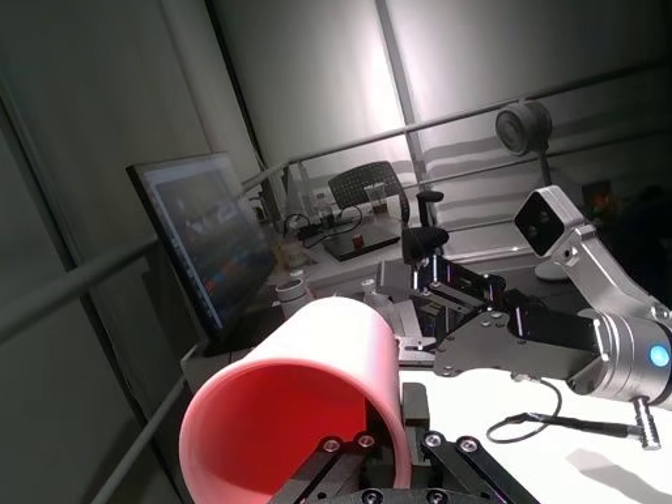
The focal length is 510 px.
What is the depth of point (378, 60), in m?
3.000
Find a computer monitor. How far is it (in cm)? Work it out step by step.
Position in the image: (196, 205)
Endpoints: (176, 161), (246, 306)
Size in pixels = √((246 - 176)² + (306 - 161)²) = 161 px
True size ≈ 35.4 cm
Depth = focal length · true size / size in pixels = 510 · 35.4 / 161 = 112.1 cm
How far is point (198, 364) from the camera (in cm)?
119.9
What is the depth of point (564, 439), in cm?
52.8
